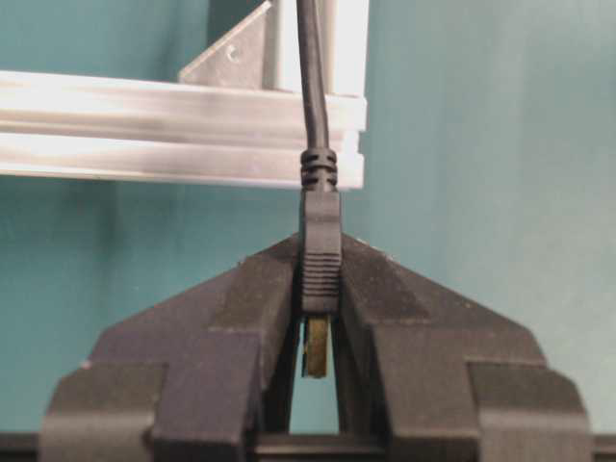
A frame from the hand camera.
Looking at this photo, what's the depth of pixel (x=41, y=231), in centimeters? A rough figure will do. 21 cm
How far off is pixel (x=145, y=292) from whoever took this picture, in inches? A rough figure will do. 8 in
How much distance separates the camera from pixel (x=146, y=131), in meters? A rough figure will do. 0.19 m
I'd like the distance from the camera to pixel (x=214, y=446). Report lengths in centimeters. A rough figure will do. 6 cm
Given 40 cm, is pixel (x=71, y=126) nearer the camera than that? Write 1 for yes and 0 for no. 1
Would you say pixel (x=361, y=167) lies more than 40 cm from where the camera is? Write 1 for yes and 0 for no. 0
